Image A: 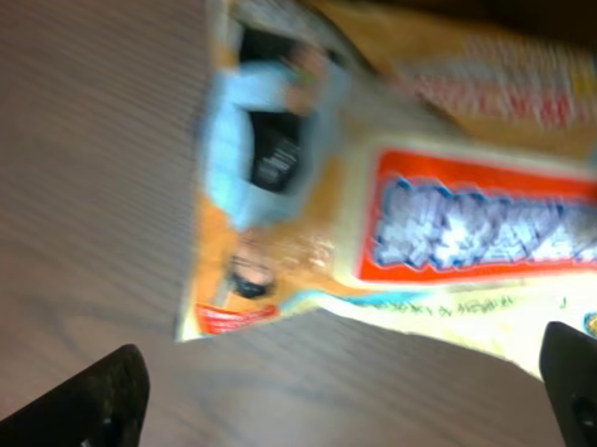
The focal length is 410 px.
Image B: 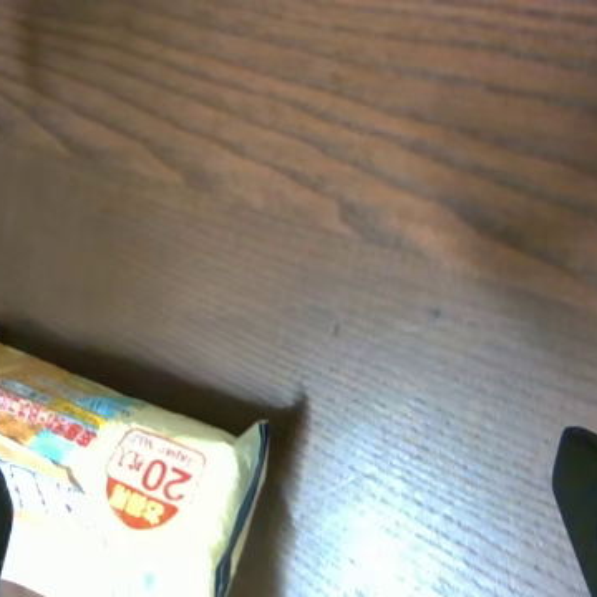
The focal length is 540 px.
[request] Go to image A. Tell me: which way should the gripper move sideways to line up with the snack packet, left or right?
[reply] right
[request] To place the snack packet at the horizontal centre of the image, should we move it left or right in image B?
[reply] right
